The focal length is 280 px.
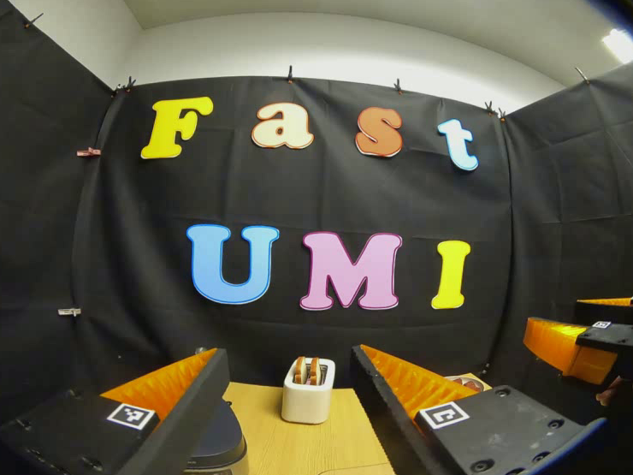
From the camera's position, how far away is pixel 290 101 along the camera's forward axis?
101.8 cm

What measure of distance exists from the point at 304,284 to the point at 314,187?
0.395 metres

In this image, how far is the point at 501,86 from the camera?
3.595 ft

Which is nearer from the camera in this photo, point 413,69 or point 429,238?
point 429,238

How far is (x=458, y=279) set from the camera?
0.979 m

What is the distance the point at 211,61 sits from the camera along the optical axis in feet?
3.578

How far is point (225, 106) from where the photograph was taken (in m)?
1.001

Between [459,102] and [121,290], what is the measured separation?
5.738 feet

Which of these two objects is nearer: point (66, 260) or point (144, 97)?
point (66, 260)

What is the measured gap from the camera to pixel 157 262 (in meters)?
0.919

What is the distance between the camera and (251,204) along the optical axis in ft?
3.168

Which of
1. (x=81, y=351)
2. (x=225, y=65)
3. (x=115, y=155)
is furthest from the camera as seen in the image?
(x=225, y=65)

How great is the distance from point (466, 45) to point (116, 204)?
216.4 cm

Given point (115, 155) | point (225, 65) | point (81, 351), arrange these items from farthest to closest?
point (225, 65), point (115, 155), point (81, 351)

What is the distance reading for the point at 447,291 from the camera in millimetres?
974

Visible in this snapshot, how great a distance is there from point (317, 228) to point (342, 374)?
628 mm

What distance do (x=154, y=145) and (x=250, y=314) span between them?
87.1cm

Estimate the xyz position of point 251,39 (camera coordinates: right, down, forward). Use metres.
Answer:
(-0.337, -1.235, 1.119)

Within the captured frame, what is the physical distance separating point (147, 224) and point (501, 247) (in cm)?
145.4

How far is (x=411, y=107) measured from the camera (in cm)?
102.0

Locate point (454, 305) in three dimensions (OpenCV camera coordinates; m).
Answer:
(0.550, 0.306, 0.970)

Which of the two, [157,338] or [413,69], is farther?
[413,69]

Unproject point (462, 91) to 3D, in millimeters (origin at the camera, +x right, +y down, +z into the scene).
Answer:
(766, -831, 1077)
